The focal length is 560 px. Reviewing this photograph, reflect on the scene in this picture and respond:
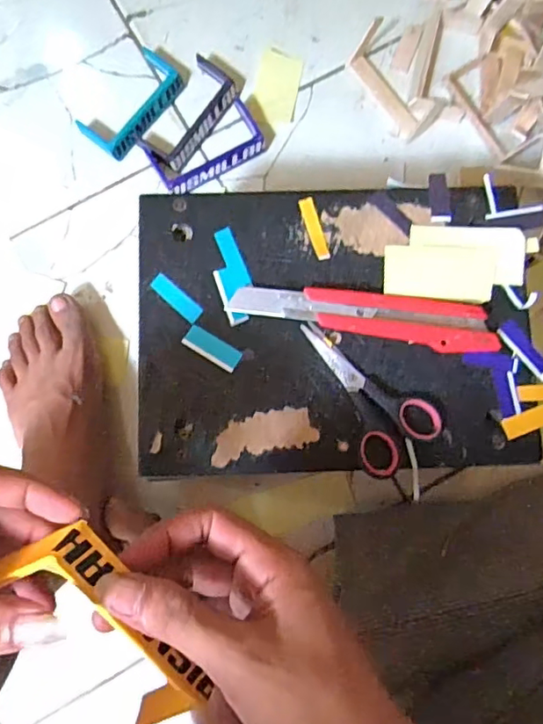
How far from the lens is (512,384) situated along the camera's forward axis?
1.274 feet

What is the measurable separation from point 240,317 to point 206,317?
2.4cm

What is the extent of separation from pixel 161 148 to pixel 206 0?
0.163 metres

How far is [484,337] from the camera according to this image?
0.388 m

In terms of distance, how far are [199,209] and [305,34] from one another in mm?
284

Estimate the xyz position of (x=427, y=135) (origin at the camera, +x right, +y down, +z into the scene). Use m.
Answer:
(0.153, -0.221, 0.548)

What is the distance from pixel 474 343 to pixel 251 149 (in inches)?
11.46

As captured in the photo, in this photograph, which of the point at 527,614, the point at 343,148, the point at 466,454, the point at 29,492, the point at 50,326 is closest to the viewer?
the point at 29,492

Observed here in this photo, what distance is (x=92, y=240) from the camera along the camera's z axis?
0.537 m

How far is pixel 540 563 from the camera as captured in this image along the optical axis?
0.433 m

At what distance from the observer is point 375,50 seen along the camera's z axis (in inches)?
22.20

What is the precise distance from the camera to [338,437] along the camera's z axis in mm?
382

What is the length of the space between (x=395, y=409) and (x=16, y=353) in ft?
1.123

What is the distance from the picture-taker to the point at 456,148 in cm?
54.3

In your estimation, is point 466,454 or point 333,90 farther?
point 333,90

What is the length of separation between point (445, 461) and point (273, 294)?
16.6 centimetres

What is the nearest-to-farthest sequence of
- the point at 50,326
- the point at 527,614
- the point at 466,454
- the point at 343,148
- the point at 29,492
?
the point at 29,492 → the point at 466,454 → the point at 527,614 → the point at 50,326 → the point at 343,148

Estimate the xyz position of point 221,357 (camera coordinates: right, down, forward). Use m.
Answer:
(-0.035, -0.003, 0.391)

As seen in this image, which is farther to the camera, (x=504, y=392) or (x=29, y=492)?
(x=504, y=392)

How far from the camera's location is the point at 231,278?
1.305 ft

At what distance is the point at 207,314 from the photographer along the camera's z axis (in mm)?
394

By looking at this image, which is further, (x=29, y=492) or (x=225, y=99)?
(x=225, y=99)

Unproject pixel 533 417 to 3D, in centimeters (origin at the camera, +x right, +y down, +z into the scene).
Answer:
(18.0, 3.8, 38.3)
